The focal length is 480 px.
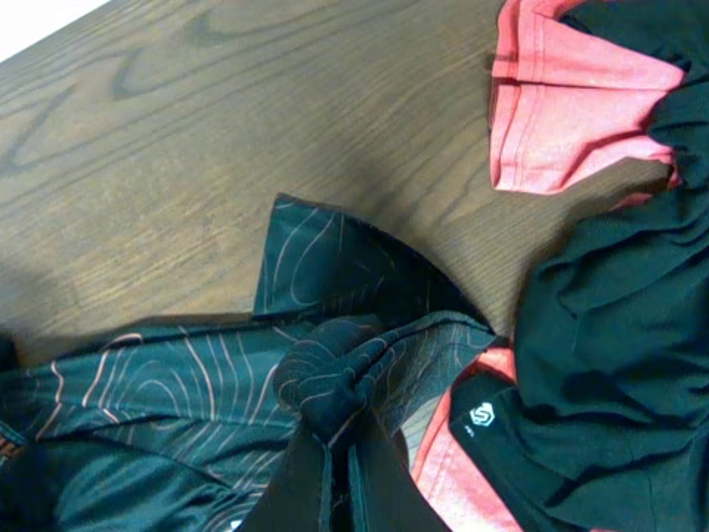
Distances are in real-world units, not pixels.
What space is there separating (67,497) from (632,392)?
0.45 m

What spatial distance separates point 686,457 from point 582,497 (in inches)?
2.94

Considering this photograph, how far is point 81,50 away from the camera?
452 millimetres

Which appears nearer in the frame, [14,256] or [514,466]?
[514,466]

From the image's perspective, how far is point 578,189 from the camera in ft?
1.31

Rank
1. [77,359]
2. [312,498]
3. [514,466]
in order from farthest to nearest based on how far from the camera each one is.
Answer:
1. [77,359]
2. [514,466]
3. [312,498]

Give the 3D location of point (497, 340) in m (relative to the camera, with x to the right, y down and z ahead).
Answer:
(0.115, 0.060, 0.392)

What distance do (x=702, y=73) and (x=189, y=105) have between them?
0.41m

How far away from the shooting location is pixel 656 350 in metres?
0.37

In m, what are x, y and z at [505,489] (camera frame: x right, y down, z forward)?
(0.113, 0.167, 0.361)

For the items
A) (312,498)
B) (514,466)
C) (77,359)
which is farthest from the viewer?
(77,359)

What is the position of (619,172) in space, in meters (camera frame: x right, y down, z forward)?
(0.217, -0.077, 0.397)

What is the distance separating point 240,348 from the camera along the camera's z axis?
38.8 centimetres

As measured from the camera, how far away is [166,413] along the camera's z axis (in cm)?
39.0

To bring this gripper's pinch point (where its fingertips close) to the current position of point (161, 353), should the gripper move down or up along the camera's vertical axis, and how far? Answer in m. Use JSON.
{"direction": "down", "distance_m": 0.039}

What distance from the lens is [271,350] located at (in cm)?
38.8

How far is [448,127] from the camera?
0.41 metres

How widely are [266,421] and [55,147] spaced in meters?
0.33

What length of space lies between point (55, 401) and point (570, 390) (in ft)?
1.36

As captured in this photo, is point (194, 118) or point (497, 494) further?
point (194, 118)

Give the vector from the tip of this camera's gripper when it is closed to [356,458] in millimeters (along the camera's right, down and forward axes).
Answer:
(4, -5, -22)

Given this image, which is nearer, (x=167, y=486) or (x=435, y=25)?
(x=167, y=486)

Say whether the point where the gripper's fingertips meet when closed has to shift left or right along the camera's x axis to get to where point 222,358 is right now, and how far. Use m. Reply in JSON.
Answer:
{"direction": "left", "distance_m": 0.104}

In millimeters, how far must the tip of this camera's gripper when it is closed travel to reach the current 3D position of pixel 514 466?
310

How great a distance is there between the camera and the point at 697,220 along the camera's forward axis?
0.35 metres

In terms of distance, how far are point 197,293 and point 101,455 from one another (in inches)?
6.00

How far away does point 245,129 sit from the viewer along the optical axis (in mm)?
430
